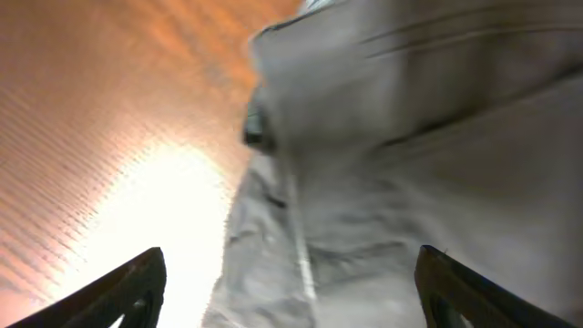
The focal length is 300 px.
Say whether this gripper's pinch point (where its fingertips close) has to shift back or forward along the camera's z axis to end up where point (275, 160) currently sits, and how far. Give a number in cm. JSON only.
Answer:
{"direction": "forward", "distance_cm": 9.5}

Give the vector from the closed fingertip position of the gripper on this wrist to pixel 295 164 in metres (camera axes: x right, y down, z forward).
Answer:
(0.005, -0.034, 0.095)

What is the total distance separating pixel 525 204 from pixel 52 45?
0.313 meters

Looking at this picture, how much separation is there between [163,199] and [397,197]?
0.151m

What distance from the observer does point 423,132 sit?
185 millimetres

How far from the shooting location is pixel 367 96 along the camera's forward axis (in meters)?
0.182

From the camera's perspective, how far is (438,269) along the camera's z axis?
81 millimetres

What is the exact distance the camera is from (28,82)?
17.8 cm

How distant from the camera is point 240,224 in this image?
195 mm

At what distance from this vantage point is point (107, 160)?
0.610 feet

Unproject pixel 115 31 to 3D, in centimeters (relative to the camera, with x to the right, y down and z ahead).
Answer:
(-10.5, -7.9, 17.7)

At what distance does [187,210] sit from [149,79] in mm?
85

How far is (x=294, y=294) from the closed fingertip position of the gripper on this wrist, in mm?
118

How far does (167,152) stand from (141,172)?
0.021 meters

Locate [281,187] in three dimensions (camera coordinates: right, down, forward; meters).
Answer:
(-0.005, 0.016, 0.191)

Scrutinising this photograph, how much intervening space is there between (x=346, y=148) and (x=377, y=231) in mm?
59

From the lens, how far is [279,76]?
0.598 ft

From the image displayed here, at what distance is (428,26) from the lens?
174mm

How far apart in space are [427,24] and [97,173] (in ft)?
0.732

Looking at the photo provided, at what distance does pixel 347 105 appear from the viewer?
0.183 m

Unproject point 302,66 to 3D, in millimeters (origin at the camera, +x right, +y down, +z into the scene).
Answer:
(9, -59, 182)

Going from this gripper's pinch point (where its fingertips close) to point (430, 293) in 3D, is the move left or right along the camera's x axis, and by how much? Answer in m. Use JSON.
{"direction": "right", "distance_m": 0.041}
